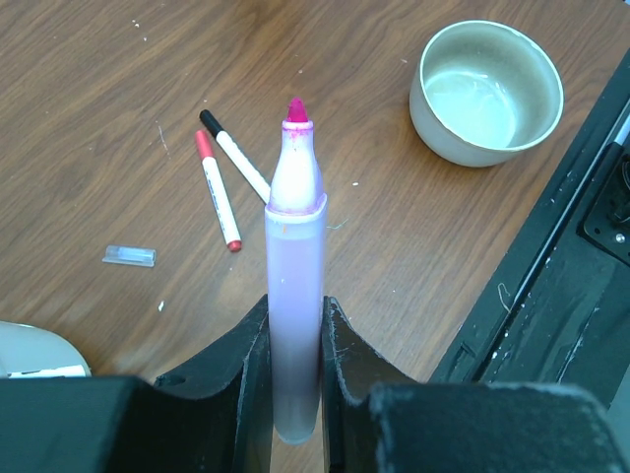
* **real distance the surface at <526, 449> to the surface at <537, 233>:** 42.3 centimeters.
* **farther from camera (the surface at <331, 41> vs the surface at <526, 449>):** The surface at <331, 41>.
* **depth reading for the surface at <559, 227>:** 40.1 centimeters.
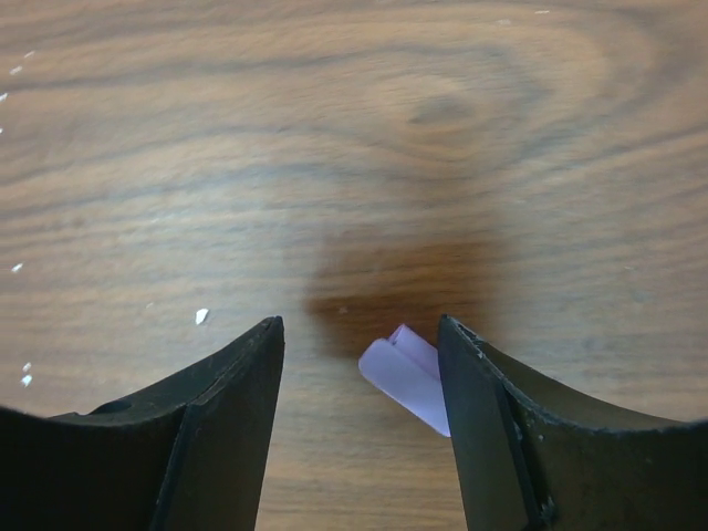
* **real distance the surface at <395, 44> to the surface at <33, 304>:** 18.0 centimeters.
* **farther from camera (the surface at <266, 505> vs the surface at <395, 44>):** The surface at <266, 505>.
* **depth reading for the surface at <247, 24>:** 14.6 centimeters.
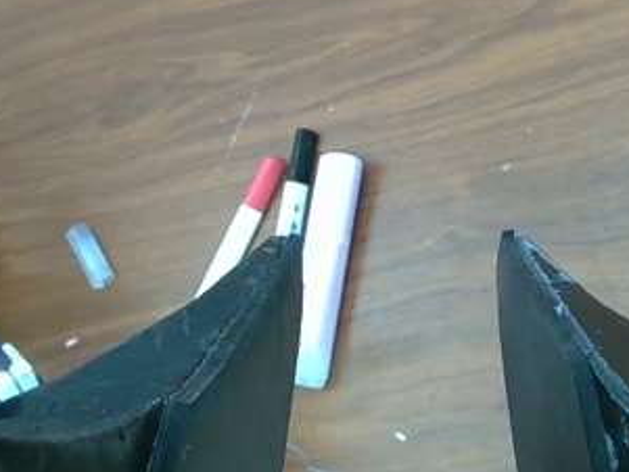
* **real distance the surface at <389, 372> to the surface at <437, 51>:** 16.8 centimeters.
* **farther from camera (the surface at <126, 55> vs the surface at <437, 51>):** The surface at <126, 55>.
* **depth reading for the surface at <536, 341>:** 10.4 centimeters.
